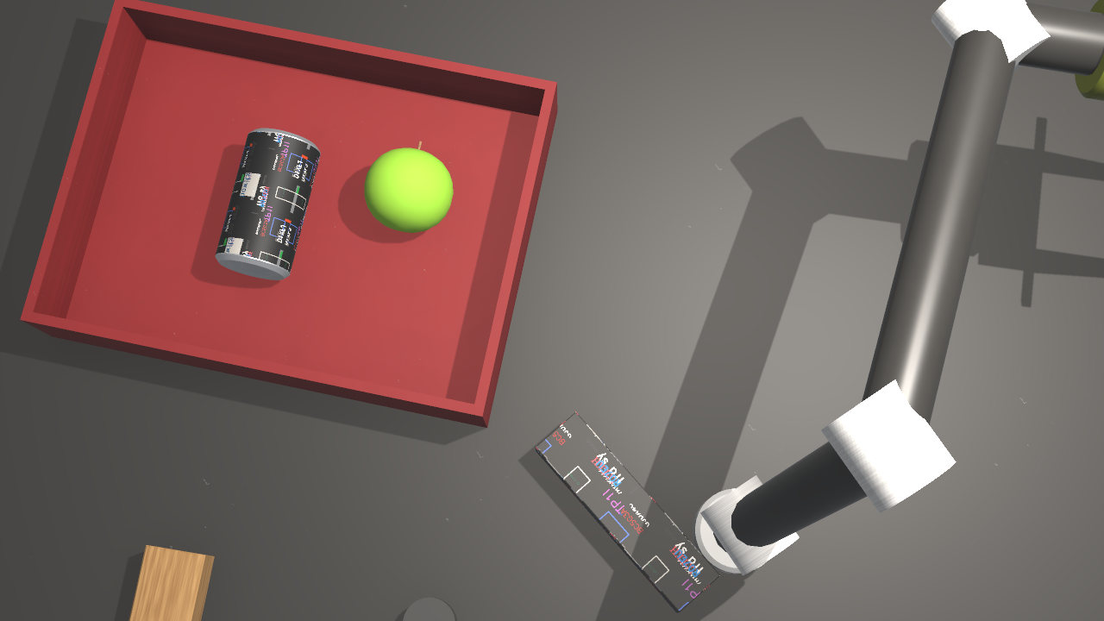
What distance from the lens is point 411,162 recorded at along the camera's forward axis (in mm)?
1197

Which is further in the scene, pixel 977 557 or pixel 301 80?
pixel 301 80

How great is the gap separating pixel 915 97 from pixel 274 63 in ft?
1.95

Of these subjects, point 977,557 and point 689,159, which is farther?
point 689,159

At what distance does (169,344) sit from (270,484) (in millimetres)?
153

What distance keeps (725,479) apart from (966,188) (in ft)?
1.42

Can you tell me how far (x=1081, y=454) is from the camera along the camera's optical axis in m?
1.22

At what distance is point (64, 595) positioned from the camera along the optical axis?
3.937 ft

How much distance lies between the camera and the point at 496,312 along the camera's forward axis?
1.17m

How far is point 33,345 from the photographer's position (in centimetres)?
124.6

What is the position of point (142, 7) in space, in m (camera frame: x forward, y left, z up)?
(1.233, 0.363, 0.269)

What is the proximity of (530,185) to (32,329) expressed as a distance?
1.535ft

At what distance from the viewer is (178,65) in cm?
129.8

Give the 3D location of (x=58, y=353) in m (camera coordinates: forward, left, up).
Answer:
(1.245, 0.442, -0.038)

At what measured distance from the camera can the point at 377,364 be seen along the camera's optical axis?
1.24 meters

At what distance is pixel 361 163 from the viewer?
50.23 inches

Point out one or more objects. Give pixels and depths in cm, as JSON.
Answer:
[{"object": "can", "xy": [268, 203], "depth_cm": 120.1}]

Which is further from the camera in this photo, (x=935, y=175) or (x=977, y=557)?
(x=977, y=557)
